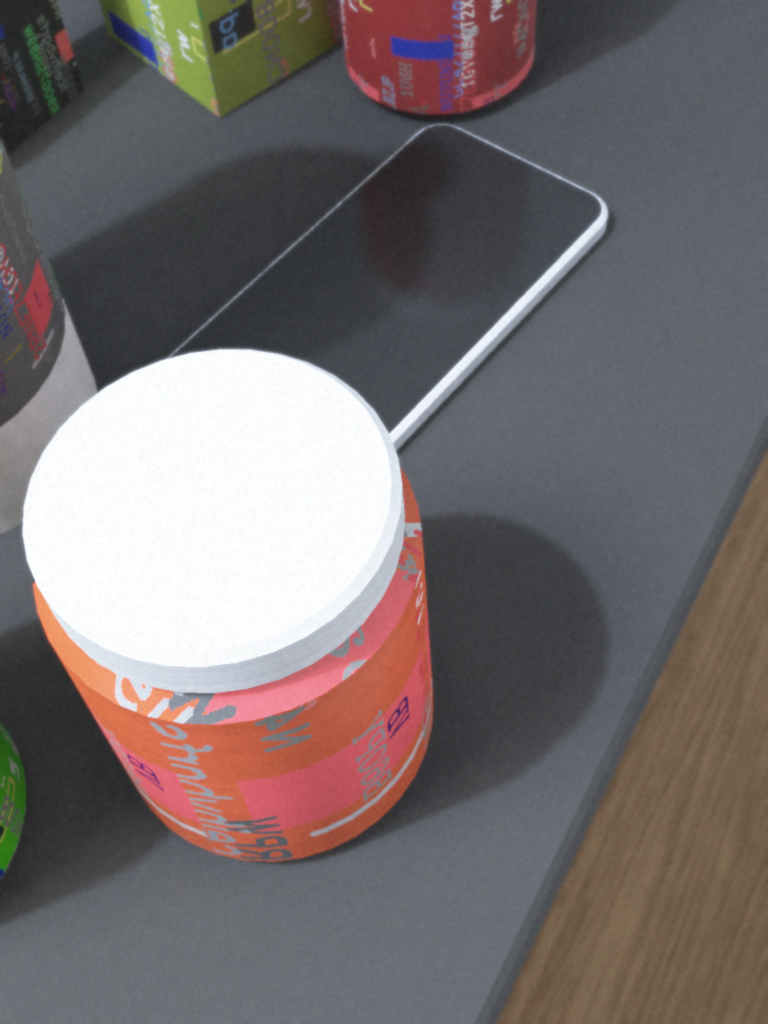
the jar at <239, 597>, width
7.5 centimetres
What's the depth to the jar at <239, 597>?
23.9 centimetres
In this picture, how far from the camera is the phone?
41.3 centimetres
